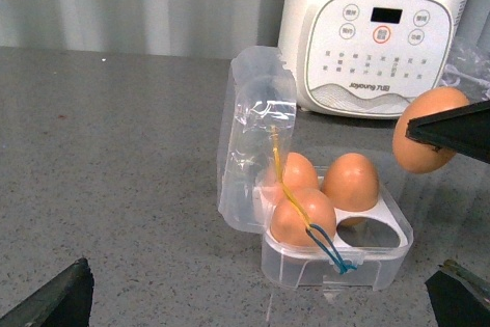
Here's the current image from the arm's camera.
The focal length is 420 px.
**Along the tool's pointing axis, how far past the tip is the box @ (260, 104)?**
0.145 m

